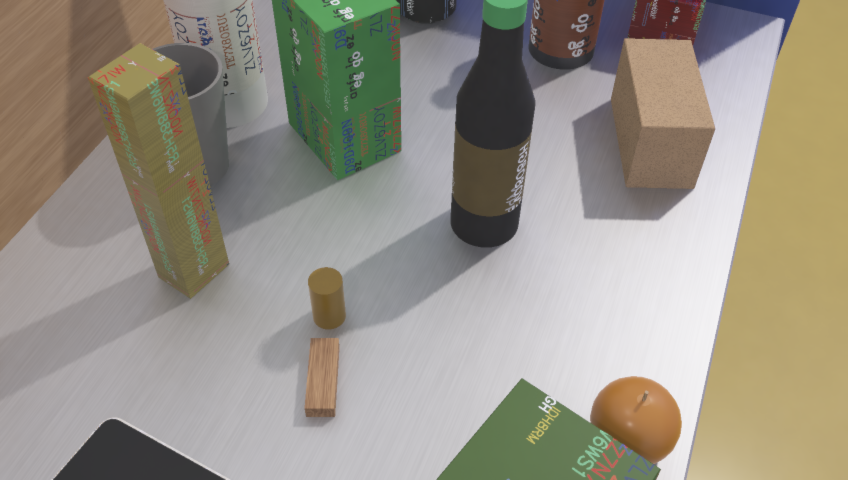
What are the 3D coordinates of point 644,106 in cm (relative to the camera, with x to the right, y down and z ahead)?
(19.0, -11.5, 76.4)

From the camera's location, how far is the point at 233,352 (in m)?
0.686

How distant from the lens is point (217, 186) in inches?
31.50

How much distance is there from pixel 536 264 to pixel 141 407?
1.093 feet

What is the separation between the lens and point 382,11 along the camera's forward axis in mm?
702

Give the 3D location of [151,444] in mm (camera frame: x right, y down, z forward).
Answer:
(-192, 144, 625)

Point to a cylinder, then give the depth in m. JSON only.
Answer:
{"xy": [327, 298], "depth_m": 0.669}

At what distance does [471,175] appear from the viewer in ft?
2.287

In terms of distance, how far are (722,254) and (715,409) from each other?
84.1 cm

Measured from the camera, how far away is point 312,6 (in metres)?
0.703

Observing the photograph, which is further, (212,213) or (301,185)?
(301,185)

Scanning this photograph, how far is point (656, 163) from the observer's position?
780 mm

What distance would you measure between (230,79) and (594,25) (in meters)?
0.361

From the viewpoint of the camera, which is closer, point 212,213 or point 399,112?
point 212,213

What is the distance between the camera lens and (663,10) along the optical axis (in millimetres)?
882

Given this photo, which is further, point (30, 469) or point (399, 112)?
point (399, 112)

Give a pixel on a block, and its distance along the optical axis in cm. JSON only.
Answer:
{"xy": [322, 377], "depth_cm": 65.7}

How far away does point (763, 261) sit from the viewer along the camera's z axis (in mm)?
1724

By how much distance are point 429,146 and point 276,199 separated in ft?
0.504
